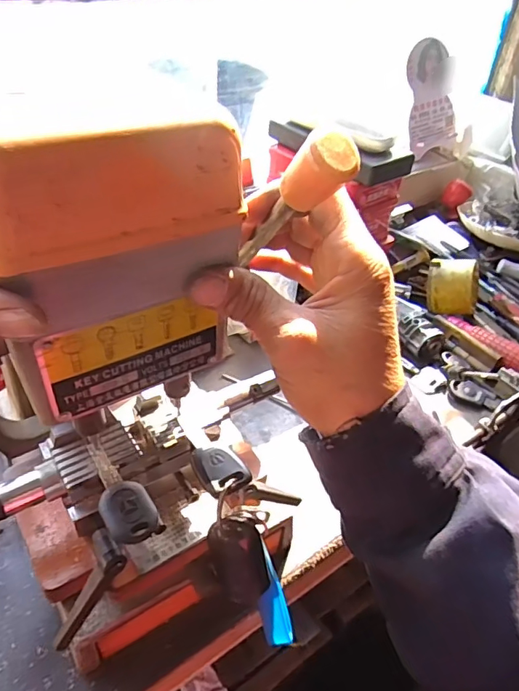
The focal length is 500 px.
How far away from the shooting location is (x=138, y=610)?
29.0cm

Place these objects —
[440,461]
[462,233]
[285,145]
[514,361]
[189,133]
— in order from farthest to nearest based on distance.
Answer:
1. [462,233]
2. [285,145]
3. [514,361]
4. [440,461]
5. [189,133]

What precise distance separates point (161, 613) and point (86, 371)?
187 mm

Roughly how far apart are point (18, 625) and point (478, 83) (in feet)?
2.82

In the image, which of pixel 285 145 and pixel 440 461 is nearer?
pixel 440 461

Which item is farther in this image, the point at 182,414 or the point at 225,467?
the point at 182,414

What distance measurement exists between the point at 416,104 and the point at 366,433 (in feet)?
1.90

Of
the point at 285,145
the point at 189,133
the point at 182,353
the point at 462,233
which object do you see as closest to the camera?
the point at 189,133

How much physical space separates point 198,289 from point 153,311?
0.03 meters

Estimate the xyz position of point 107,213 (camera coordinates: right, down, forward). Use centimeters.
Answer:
(-5.6, -4.9, 18.5)

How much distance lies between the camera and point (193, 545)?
0.935ft

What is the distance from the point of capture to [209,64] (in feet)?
1.69

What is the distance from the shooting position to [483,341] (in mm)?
518

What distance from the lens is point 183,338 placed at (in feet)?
0.83

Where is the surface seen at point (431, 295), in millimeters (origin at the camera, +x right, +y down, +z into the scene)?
(192, -56, 558)

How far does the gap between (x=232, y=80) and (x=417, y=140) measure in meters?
0.27

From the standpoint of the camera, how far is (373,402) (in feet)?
0.74

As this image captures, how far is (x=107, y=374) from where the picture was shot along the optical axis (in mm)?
237

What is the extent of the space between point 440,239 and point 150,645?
55.2 centimetres

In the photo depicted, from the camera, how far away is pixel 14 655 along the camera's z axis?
0.30 metres

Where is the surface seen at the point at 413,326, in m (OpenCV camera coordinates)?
(0.163, -0.020, 0.529)

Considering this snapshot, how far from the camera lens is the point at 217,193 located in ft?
0.68

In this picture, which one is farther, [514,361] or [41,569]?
[514,361]
